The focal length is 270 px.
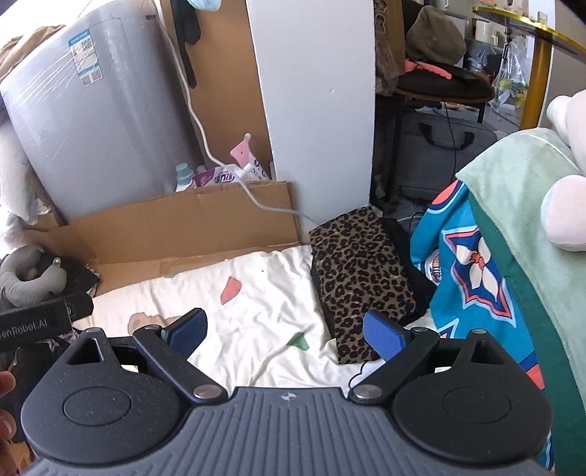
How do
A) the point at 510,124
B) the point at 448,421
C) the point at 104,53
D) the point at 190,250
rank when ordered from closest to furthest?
the point at 448,421 → the point at 104,53 → the point at 190,250 → the point at 510,124

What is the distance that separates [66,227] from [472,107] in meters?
1.408

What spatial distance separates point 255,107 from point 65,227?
0.756 m

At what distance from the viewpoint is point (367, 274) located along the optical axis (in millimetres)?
573

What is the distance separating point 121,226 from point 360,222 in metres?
0.691

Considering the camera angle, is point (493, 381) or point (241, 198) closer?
point (493, 381)

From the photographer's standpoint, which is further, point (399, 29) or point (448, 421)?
point (399, 29)

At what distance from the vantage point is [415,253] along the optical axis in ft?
1.967

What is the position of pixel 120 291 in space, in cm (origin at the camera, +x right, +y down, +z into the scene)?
(-51.7, 12.7, 70.7)

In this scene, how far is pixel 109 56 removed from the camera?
0.403 meters

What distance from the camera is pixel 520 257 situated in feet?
0.850

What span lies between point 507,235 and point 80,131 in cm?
91.6

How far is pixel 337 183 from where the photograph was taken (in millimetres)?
645

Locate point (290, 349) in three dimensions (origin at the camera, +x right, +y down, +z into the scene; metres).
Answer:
(0.000, 0.214, 0.559)

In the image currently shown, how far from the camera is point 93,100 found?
17.97 inches

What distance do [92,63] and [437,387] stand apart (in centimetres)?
75.5

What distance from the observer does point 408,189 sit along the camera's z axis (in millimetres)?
823

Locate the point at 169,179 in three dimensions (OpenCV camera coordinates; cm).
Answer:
(-35.1, -20.1, 71.6)

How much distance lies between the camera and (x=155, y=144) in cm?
63.1

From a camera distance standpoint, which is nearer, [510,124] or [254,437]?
[254,437]

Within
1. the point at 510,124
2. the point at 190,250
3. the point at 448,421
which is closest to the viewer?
the point at 448,421

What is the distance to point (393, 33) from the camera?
44.4 centimetres

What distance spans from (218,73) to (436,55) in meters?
0.776
